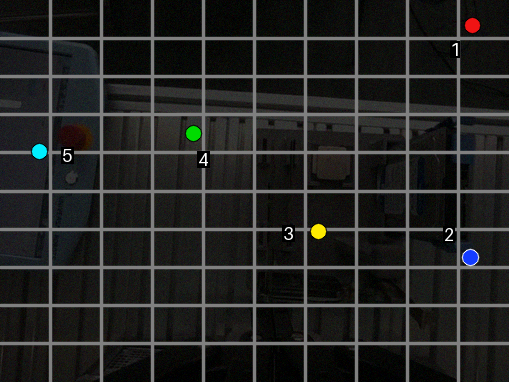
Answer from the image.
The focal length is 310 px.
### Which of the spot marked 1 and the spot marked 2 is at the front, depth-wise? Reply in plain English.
Going with the spot marked 2.

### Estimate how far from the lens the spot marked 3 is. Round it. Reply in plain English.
Somewhere near 42 centimetres.

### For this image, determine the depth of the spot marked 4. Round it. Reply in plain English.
Roughly 43 centimetres from the viewpoint.

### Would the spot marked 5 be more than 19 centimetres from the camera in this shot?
yes

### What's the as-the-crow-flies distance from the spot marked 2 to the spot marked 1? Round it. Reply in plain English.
Somewhere around 136 centimetres.

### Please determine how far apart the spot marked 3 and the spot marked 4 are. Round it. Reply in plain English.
Straight line: 21 centimetres.

